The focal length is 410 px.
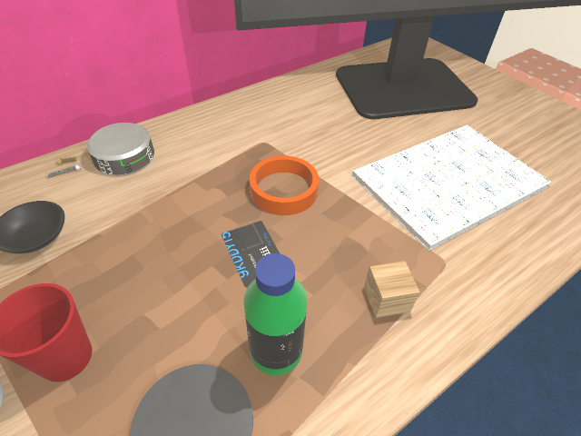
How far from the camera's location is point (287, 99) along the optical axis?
714 millimetres

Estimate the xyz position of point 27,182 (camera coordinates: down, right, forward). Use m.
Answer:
(-0.049, -0.359, 0.559)

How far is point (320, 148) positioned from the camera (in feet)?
2.044

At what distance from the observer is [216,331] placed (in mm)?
416

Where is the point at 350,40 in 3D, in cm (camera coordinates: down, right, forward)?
(-45.4, 15.5, 104.7)

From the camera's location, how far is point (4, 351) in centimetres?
33.4

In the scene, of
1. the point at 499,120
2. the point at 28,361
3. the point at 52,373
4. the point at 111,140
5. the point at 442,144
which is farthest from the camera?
the point at 499,120

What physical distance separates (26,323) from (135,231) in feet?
0.535

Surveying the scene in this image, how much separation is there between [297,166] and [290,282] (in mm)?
294

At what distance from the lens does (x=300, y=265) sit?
47.4cm

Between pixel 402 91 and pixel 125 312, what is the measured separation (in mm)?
572

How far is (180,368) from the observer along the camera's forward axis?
386mm

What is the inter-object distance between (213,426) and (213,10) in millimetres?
726

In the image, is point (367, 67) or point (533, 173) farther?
point (367, 67)

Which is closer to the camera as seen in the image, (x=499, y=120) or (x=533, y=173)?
(x=533, y=173)

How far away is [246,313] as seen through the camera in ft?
1.084

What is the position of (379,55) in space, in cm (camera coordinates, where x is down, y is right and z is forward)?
(-33.0, 18.0, 83.2)

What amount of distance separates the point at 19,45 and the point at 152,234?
1.330 ft

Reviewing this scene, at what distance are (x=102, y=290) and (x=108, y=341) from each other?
64 millimetres

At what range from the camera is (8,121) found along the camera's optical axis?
69.2cm

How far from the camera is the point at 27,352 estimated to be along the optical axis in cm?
31.7

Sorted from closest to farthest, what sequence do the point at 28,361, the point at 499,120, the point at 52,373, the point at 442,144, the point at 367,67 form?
the point at 28,361, the point at 52,373, the point at 442,144, the point at 499,120, the point at 367,67

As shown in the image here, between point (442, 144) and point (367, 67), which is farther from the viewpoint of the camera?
point (367, 67)
